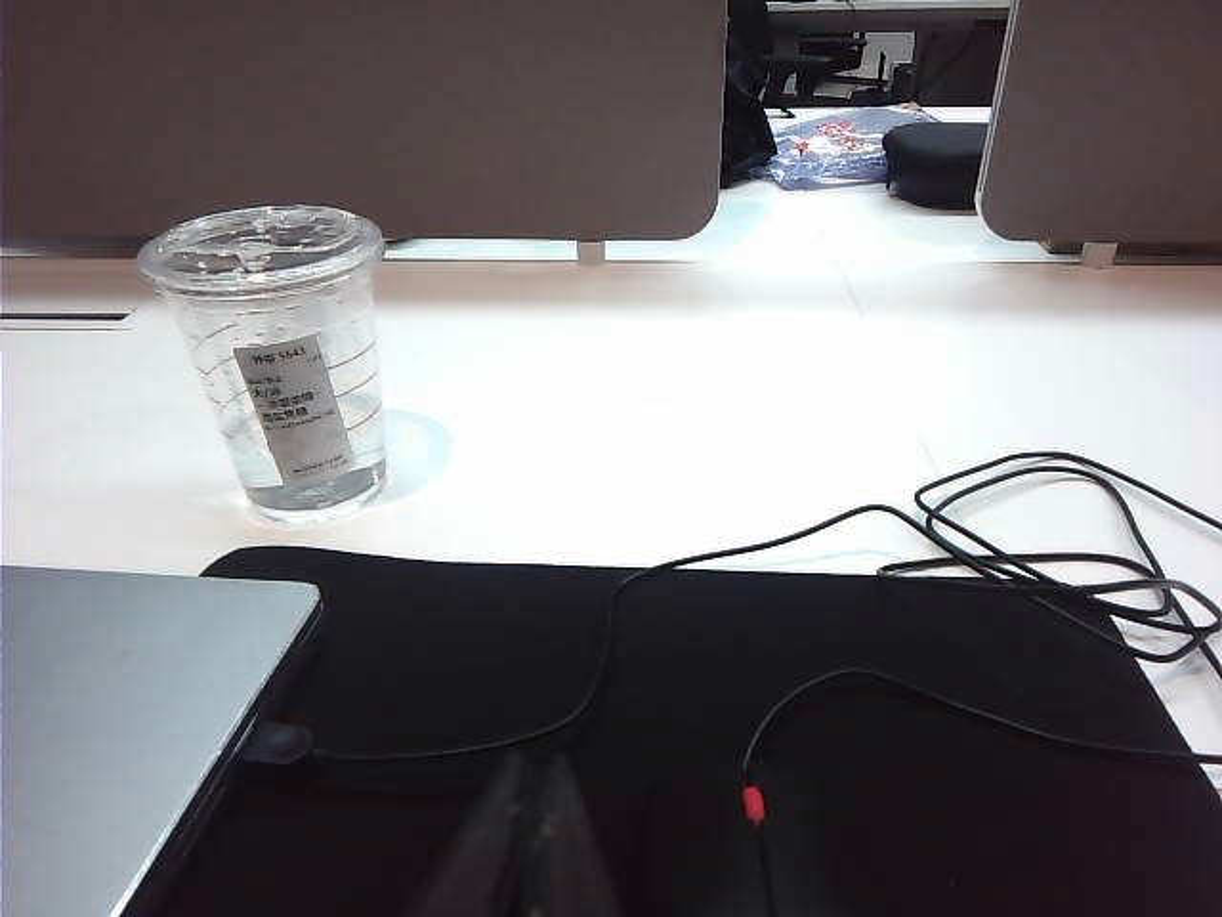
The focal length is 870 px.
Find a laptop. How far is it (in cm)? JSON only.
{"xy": [142, 677], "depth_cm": 28.5}
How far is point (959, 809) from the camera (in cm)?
25.8
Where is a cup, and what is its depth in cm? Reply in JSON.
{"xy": [264, 287], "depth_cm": 33.5}
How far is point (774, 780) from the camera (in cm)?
26.7
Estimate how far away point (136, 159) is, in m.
0.672
